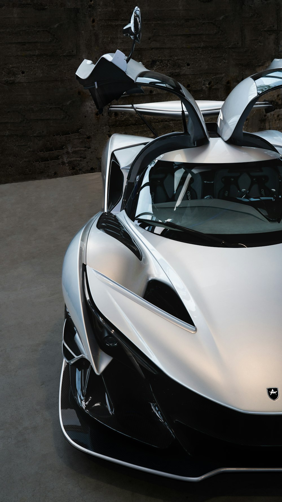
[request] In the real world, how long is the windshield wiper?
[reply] Best guess, 2.3ft.
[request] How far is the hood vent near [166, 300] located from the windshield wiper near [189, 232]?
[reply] The distance is about 2.0ft.
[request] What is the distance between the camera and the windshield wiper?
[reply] Somewhere near 11.7ft.
